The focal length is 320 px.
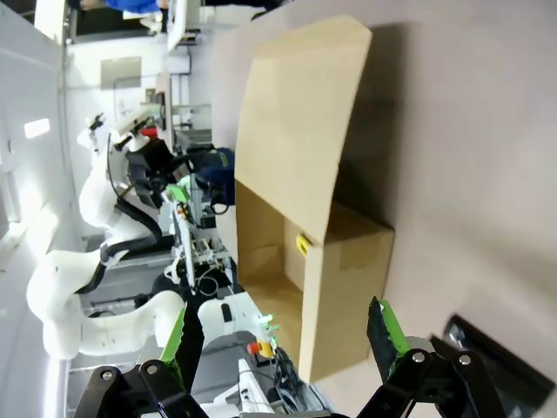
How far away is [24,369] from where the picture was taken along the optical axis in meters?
1.922

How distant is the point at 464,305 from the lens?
0.229 metres

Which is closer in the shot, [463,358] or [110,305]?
[463,358]

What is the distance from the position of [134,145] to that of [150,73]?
5458mm

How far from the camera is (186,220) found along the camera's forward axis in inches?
92.66

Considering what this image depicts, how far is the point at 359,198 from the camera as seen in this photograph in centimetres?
34.5

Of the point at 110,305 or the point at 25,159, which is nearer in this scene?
the point at 25,159

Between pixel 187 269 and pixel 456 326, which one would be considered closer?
pixel 456 326

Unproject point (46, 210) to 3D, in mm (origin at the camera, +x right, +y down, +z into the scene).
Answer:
(-3188, -82, 3520)

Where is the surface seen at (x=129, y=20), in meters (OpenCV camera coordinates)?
(-2.654, -3.461, 4.404)

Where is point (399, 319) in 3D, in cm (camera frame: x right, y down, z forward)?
(12.8, 10.9, 30.7)

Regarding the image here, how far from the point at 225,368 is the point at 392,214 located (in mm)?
3850

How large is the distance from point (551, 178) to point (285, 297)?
412 mm

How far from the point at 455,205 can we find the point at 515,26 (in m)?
0.150

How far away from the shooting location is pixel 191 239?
2.469m

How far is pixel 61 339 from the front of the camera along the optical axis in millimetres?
662

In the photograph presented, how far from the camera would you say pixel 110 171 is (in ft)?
1.581

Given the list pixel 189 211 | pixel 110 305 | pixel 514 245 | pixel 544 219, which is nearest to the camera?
pixel 544 219

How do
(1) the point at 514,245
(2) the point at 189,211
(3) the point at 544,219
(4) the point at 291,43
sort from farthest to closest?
1. (2) the point at 189,211
2. (4) the point at 291,43
3. (1) the point at 514,245
4. (3) the point at 544,219

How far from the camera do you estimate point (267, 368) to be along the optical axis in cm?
108.2

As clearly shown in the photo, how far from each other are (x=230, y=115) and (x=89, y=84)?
5.431 m

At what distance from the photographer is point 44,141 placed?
363.6 cm

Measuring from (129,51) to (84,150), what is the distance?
1.935 meters
